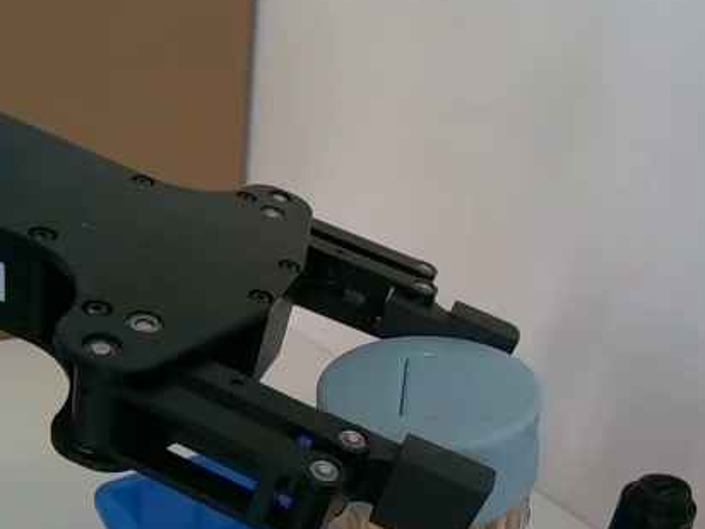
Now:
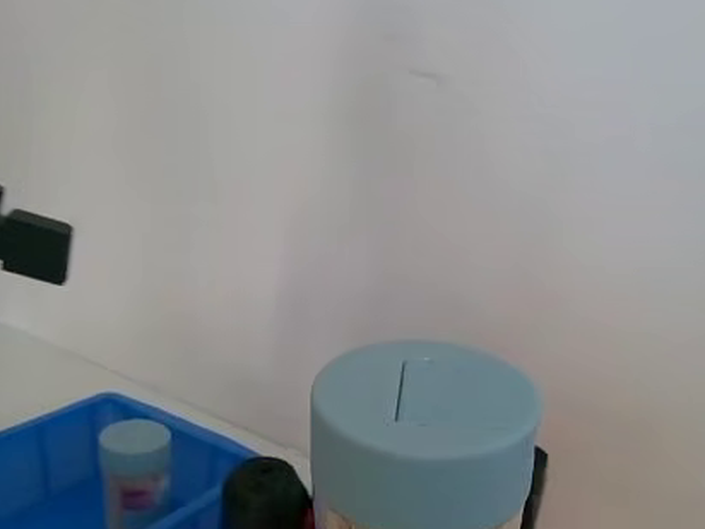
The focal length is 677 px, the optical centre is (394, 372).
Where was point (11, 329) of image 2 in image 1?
hidden
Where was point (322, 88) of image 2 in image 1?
[649, 115]
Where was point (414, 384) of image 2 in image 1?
moved
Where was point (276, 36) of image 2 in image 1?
[604, 56]
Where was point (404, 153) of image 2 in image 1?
out of view
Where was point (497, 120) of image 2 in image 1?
out of view
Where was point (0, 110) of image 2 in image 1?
[296, 110]
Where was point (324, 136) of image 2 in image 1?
[640, 168]
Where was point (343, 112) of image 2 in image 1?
[669, 144]
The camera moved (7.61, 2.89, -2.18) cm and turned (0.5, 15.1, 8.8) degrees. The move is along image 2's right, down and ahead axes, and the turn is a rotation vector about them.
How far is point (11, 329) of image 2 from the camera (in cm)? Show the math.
Match in image 1: hidden, so can't triangulate
Depth by eye ≈ 80.2 cm
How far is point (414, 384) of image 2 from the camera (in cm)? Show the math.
Match in image 1: it moved, so can't triangulate
Depth by eye ≈ 13.7 cm
